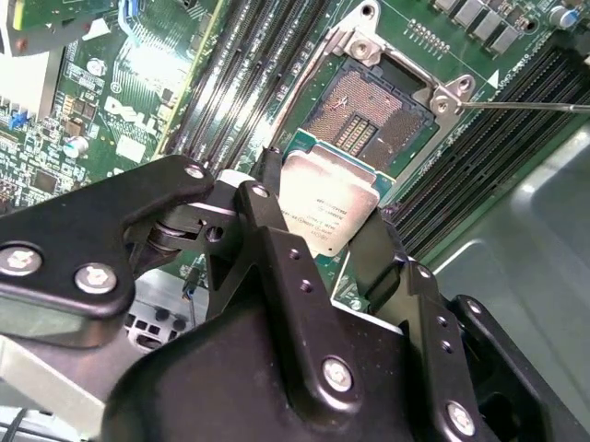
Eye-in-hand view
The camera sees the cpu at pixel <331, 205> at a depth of 147 mm.
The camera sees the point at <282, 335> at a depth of 66 mm.
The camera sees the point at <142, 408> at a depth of 49 mm.
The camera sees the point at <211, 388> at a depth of 55 mm.
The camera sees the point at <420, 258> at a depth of 226 mm.
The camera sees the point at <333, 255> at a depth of 163 mm.
